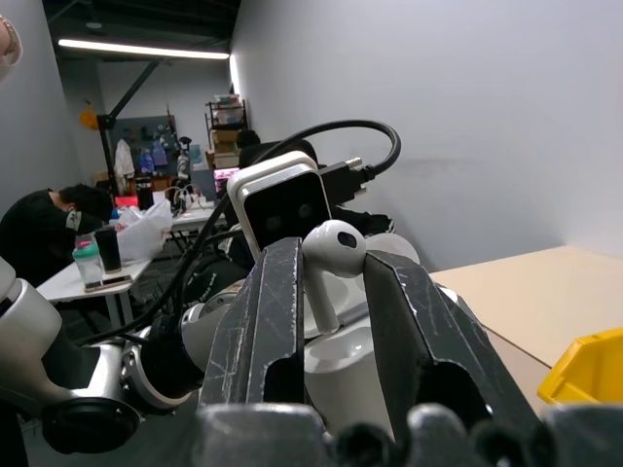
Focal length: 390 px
Which object lies further away from the lens, the point at (447, 345) or the point at (95, 419)? Answer in a sentence.
Answer:
The farther one is the point at (95, 419).
Camera distance of the point at (109, 409) (mm)? Tell me briefly.
Answer:
Estimated at 280 mm.
Please estimate how far the point at (395, 436) lies from the point at (162, 367). (Unit: mm) Tell me briefly.
Answer:
Around 252 mm, point to point.
Distance of the point at (162, 367) from the lens (mm)? Tell me briefly.
Answer:
Somewhere near 285 mm.
The point at (590, 374) nearer to the lens than the point at (395, 436)? Yes or no?
Answer:
no
Depth of the point at (458, 323) from the viewer (mm)? Tell me briefly.
Answer:
Estimated at 65 mm.
